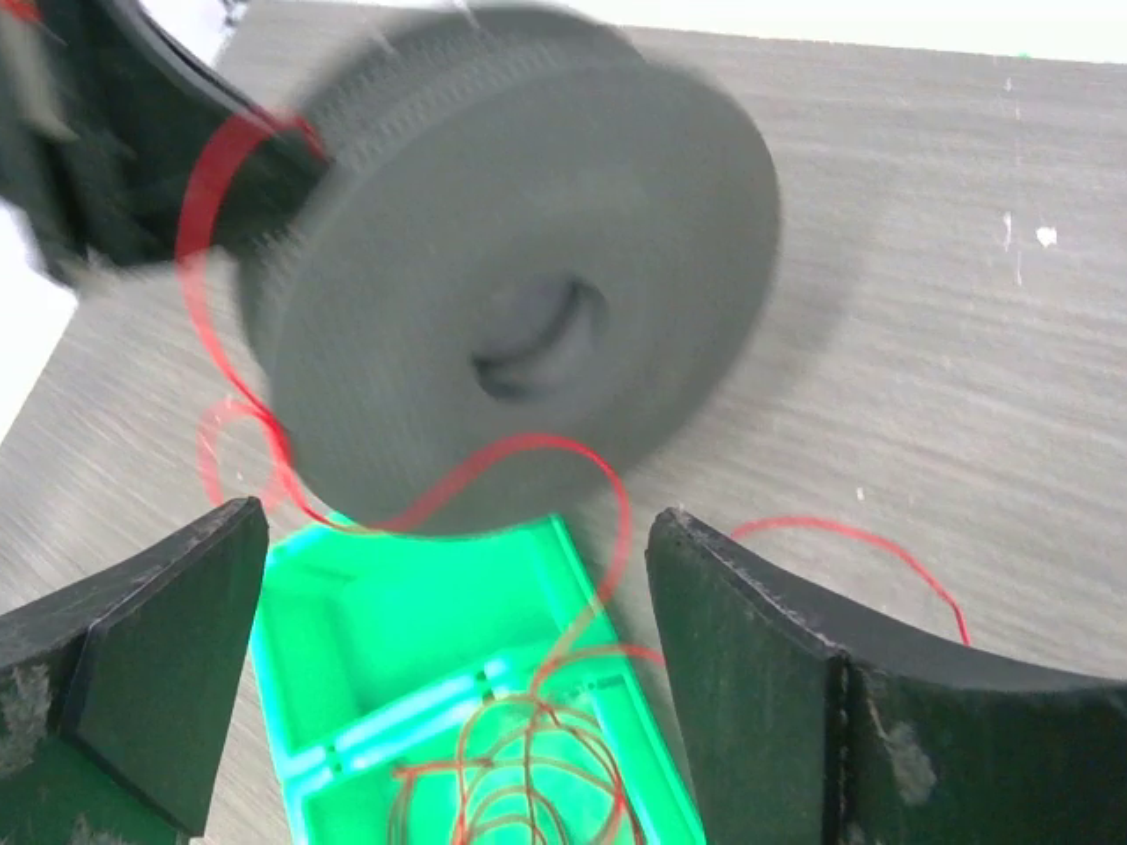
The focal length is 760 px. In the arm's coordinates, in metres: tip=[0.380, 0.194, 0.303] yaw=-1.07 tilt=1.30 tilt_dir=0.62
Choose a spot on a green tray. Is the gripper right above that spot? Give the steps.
Green tray: pixel (407, 625)
Where the gripper would land: (686, 666)
Offset right in the picture ≈ -0.165 m
Offset up in the picture ≈ 0.032 m
Picture right, in the arm's axes = (cos(yaw), sin(yaw)) = (cos(-1.07), sin(-1.07)) = (0.480, -0.877)
Picture up, in the arm's axes = (-sin(yaw), cos(yaw)) = (0.877, 0.480)
Move = offset right · picture right + offset up · picture up = -0.165 · (0.480, -0.877) + 0.032 · (0.877, 0.480) = (-0.051, 0.160) m
Target = tip + move = (0.380, 0.194) + (-0.051, 0.160) = (0.329, 0.354) m
Distance to move = √((-0.051)² + 0.160²) = 0.168 m
Lined up (within 0.02 m)? 0.168 ≥ 0.02, so no
